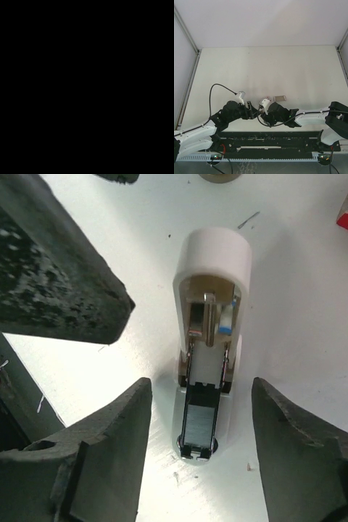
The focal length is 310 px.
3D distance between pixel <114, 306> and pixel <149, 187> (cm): 11.8
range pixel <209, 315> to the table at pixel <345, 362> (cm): 8.3
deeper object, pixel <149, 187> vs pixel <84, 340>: pixel <149, 187>
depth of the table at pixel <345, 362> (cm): 14.2
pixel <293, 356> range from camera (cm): 14.6
